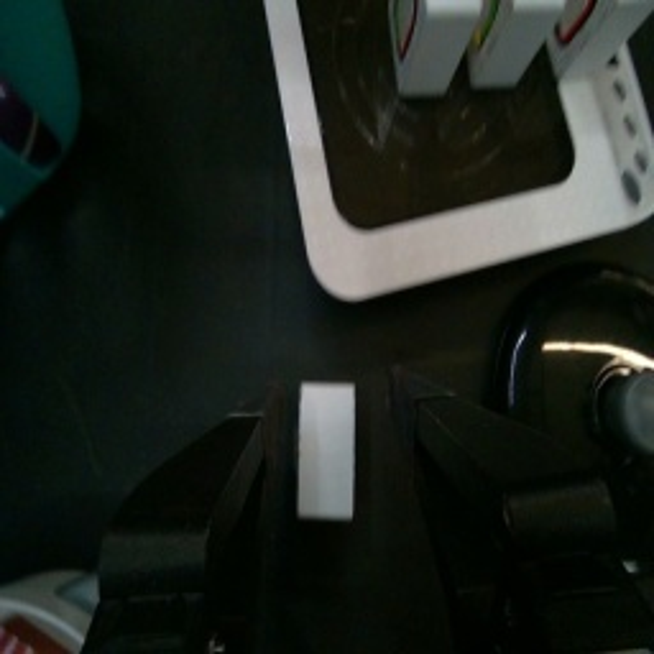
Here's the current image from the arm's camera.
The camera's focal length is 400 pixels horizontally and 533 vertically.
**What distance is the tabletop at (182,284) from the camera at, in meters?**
It's about 0.150 m away.

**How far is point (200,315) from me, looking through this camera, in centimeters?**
Maybe 14.9 cm.

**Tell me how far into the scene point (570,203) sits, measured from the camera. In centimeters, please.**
About 15.3 cm from the camera.

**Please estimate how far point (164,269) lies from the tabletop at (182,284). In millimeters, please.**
~8 mm

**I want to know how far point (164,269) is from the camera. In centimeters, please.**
15.0 cm.

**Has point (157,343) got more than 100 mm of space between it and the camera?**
Yep

